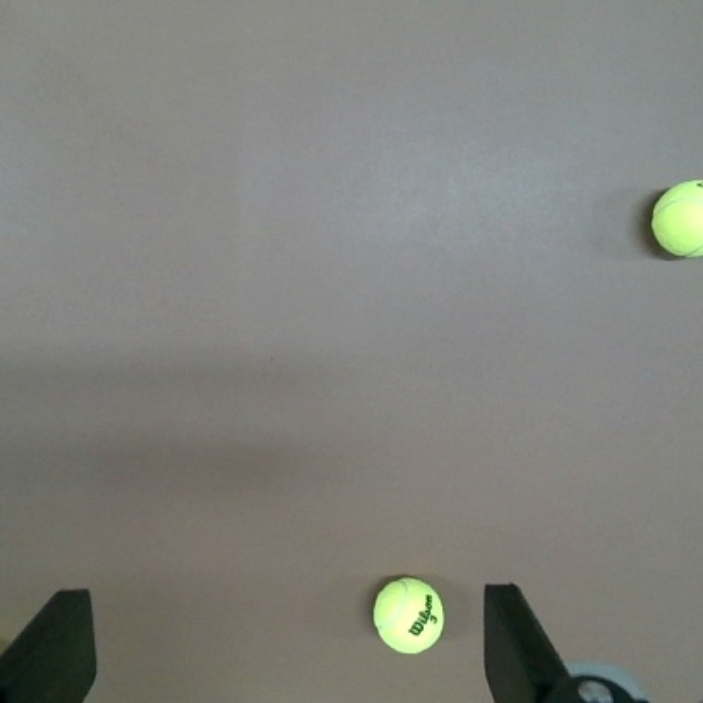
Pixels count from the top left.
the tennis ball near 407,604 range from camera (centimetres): 62.8
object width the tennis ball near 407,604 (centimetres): 6.5
